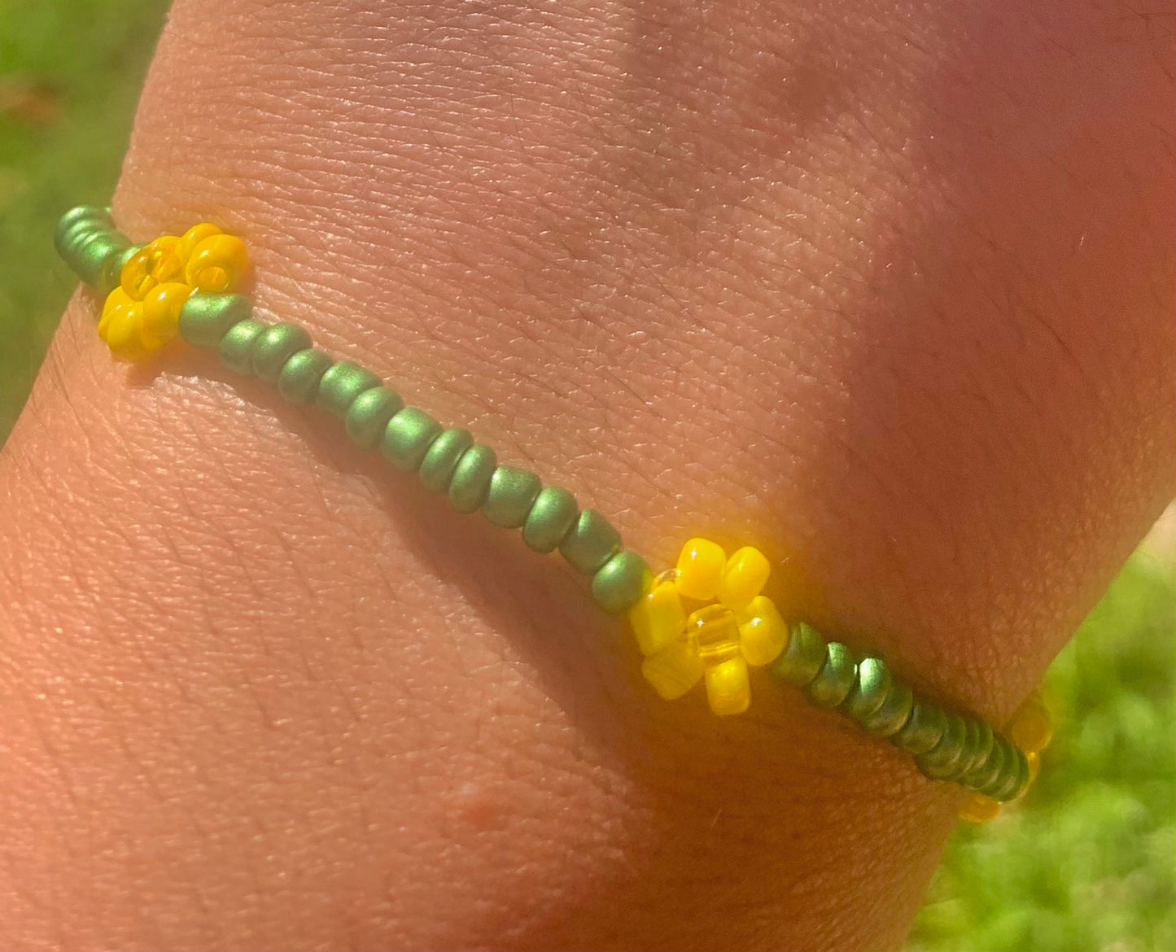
Estimate the real-world distance between the yellow flower bead cluster at pixel 710,626 and the beaded bracelet at pixel 548,516. Use centimetres. Just the number.
1.0
Estimate the real-world distance between the surface at 111,239 and the metallic green bead at pixel 212,316. Use centimetres. Just the number.
1.1
Estimate the real-world distance between the surface at 398,322 and the translucent yellow bead at pixel 657,615. Use centimetres. Just the number.
2.1
